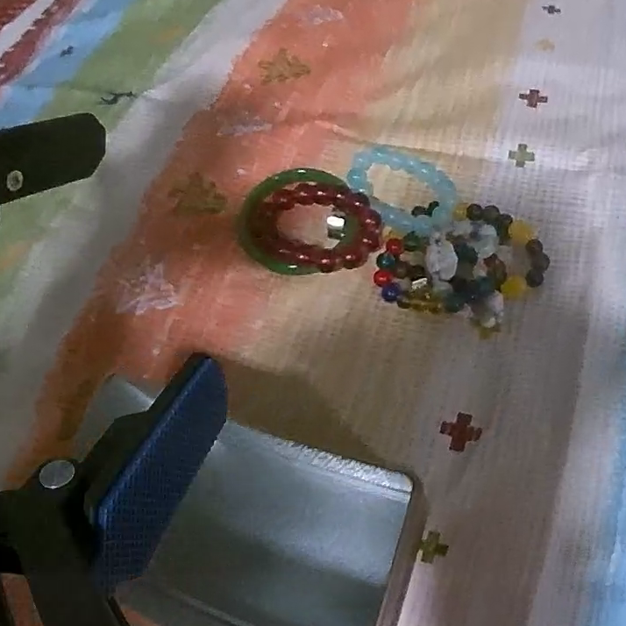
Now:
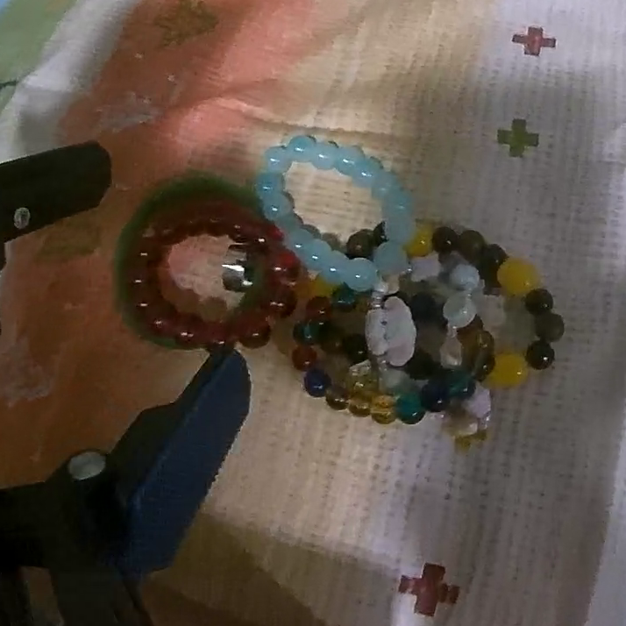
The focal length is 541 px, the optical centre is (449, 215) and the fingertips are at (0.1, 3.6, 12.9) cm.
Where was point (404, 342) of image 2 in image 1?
[450, 264]
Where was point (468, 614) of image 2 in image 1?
[489, 442]
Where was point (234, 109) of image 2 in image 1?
[327, 128]
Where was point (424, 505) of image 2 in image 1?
[459, 371]
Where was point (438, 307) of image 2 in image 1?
[470, 249]
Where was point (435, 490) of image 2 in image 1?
[467, 362]
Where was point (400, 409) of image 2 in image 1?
[446, 304]
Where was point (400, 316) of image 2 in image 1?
[448, 250]
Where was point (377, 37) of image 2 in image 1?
[428, 90]
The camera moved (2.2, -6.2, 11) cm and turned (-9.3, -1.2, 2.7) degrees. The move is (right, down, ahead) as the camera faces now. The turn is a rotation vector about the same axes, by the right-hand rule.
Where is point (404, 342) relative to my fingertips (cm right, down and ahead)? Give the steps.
Match in image 1: (450, 264)
Lens distortion: small
Without the rotation = (450, 264) rotated by (9.3, 1.2, -2.7) degrees = (462, 176)
Disparity in y = 176 − 342 = -166 px
Pixels from centre = 176 − 215 = -39 px
Depth = (focal length × move down − pixels from centre × move ahead) ÷ disparity = (541 × (-6.2) − (-39) × 11) ÷ (-166) = (-3354.2 − (-429)) ÷ (-166) = -2925.2 ÷ (-166) = 17.6 cm
Right of the camera = (x − centre x) × depth ÷ focal length = (404 − 449) × 17.6 ÷ 541 = -1.5 cm
Down from the camera = (y − centre y) × depth ÷ focal length = (342 − 215) × 17.6 ÷ 541 = 4.1 cm
Offset = (right, down, depth) − fingertips = (-1.5, 4.1, 17.6) − (0.1, 3.6, 12.9) = (-1.6, 0.5, 4.7) cm
Would the fingertips close on that exact spot? no
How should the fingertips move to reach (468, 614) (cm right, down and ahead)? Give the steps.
Match in image 1: (489, 442)
Lens distortion: too large to triangulate
Estimated depth ≈ 14.2 cm
Right of the camera ≈ 0.6 cm
Down from the camera ≈ 13.1 cm
Offset = (right, down, depth) − fingertips = (0.6, 13.1, 14.2) − (0.1, 3.6, 12.9) = (0.5, 9.5, 1.3) cm
Would the fingertips close on that exact spot? no
